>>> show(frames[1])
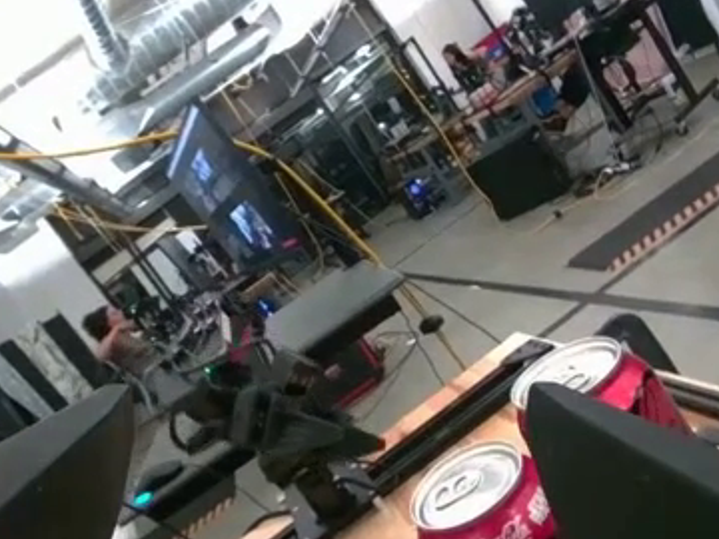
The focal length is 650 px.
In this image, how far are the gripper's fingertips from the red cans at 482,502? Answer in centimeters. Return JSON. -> {"answer_cm": 17.9}
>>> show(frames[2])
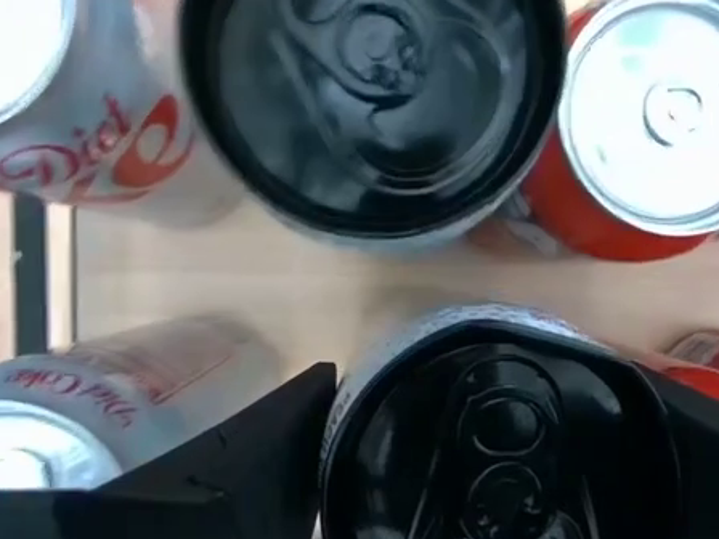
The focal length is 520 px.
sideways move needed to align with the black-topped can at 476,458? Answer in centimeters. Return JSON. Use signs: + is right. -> {"right_cm": -0.4}
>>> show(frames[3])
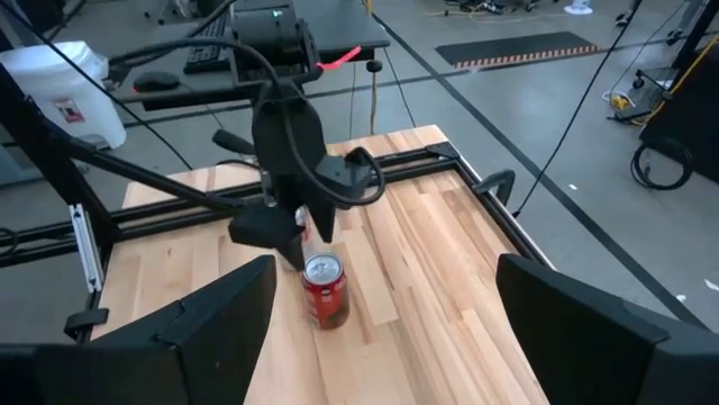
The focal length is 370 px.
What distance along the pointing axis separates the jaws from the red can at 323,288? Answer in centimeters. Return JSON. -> {"answer_cm": 32.0}
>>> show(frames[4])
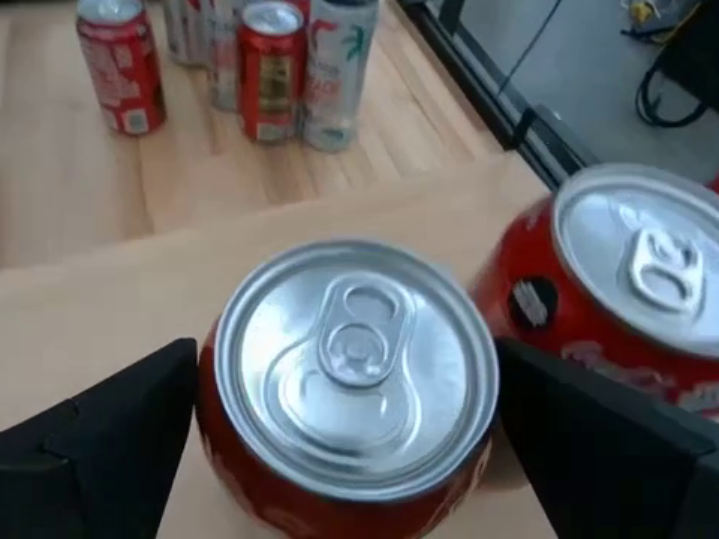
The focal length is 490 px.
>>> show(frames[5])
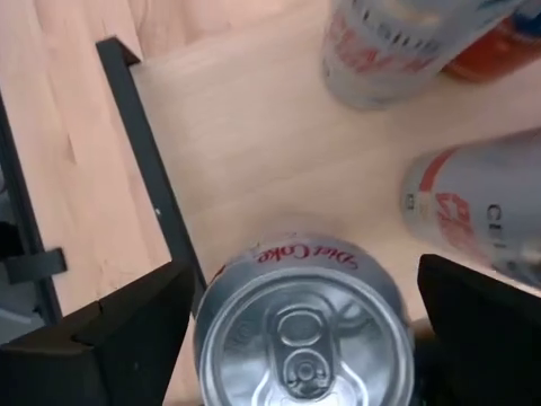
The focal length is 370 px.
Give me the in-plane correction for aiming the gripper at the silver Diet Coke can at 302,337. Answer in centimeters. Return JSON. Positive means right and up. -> {"right_cm": -0.4, "up_cm": -0.3}
